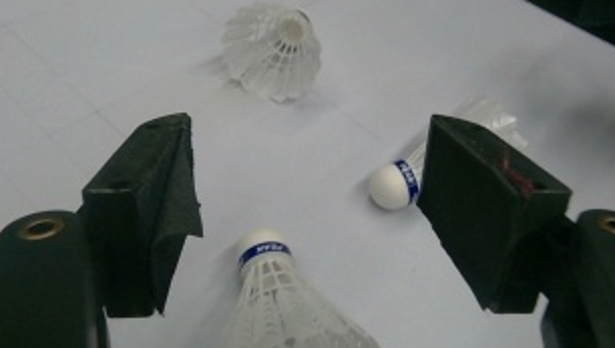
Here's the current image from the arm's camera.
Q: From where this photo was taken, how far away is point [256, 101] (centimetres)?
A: 28.8 cm
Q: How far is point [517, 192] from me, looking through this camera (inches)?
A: 3.0 in
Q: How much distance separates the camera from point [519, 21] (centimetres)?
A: 42.7 cm
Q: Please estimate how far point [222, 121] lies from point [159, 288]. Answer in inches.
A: 7.7 in
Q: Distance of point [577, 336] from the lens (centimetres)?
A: 6.9 cm
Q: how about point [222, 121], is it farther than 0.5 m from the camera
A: No
